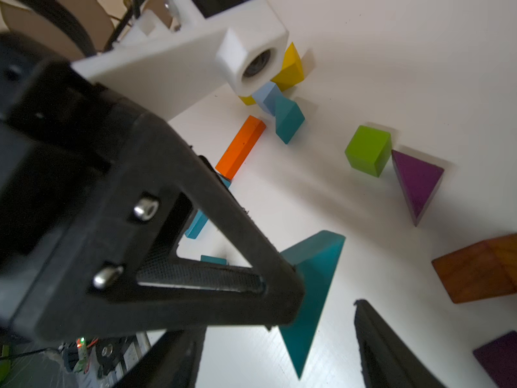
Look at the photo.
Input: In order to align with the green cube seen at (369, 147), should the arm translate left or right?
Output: Right.
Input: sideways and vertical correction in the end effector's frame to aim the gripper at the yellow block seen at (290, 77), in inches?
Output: The alignment correction needed for the yellow block seen at (290, 77) in the gripper frame is 0.6 inches to the right and 3.3 inches up.
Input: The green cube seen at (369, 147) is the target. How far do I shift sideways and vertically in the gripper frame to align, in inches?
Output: The sideways and vertical offset from the gripper's axis to the green cube seen at (369, 147) is 3.2 inches to the right and 1.3 inches up.
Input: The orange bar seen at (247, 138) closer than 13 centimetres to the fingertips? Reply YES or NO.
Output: NO
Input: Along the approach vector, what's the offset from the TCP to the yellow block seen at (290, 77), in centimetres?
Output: About 27.1 centimetres along the axis.
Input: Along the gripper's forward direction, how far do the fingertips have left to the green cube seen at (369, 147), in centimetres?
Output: Approximately 12.6 centimetres.
